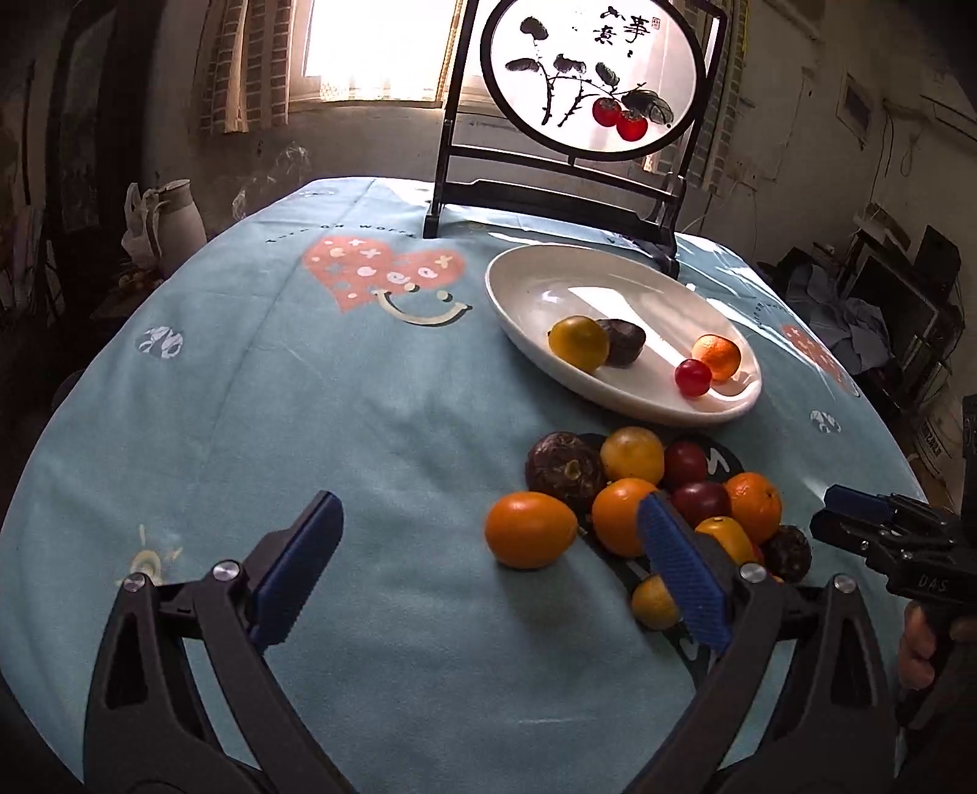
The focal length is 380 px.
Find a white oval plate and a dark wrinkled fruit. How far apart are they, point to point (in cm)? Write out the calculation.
White oval plate: pixel (531, 286), depth ≈ 34.1 cm
Dark wrinkled fruit: pixel (623, 341), depth ≈ 26.1 cm
Gap in the image plane ≈ 8.4 cm
Depth gap = 34.1 - 26.1 = 8.0 cm
Total distance = √(gap in the image plane² + depth gap²) = √(8.4² + 8.0²) = 11.6 cm
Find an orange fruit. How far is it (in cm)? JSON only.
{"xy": [529, 528], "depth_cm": 14.3}
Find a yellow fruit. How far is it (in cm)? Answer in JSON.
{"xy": [577, 342], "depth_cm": 23.7}
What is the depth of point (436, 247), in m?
0.379
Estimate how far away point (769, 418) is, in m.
0.268
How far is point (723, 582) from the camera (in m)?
0.064
